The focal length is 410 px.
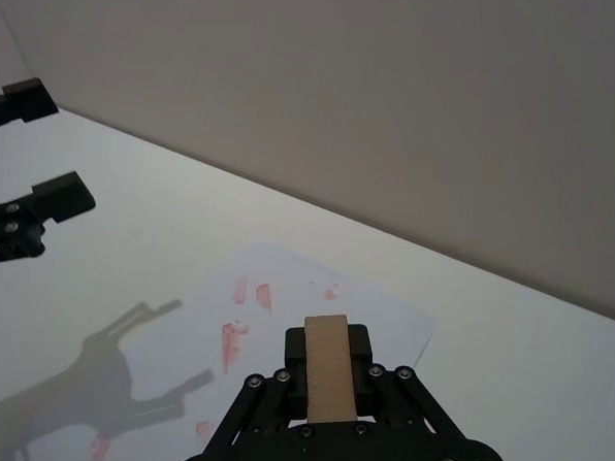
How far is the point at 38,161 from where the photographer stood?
1.932 feet

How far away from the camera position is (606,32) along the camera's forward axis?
0.750 ft

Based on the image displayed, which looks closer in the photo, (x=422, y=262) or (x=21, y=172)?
(x=422, y=262)

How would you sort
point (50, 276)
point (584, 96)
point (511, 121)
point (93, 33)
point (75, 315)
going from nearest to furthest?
1. point (584, 96)
2. point (511, 121)
3. point (75, 315)
4. point (50, 276)
5. point (93, 33)

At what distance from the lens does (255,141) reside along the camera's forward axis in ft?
1.573

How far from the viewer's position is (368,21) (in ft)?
1.031

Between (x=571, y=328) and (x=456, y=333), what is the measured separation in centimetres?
9.1

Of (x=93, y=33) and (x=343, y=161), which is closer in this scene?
(x=343, y=161)

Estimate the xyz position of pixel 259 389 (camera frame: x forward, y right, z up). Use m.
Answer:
(0.138, -0.016, -0.054)

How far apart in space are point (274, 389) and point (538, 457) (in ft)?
0.719

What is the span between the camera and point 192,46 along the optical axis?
45.6 centimetres

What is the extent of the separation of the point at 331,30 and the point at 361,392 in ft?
0.982

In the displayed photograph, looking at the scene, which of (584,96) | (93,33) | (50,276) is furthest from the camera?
(93,33)

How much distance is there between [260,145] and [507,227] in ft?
0.920

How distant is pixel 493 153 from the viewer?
30.9 centimetres

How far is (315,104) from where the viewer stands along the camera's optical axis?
394 mm

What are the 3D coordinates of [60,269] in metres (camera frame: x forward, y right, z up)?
(0.423, -0.255, -0.041)

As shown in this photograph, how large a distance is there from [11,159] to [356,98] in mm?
531

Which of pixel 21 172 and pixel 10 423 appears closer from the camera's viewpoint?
pixel 10 423

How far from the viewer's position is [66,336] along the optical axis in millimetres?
364

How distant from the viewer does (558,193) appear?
0.294 m

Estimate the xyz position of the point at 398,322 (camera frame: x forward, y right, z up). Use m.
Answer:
(0.339, 0.077, -0.077)

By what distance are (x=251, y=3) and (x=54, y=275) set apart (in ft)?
1.086
